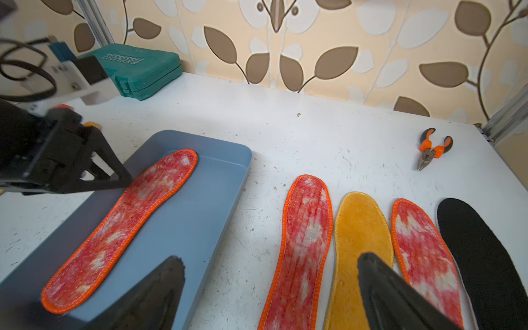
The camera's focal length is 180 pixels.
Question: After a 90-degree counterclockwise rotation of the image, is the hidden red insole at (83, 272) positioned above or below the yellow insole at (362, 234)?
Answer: below

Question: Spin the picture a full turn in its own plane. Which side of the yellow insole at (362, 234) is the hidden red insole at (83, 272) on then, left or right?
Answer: left

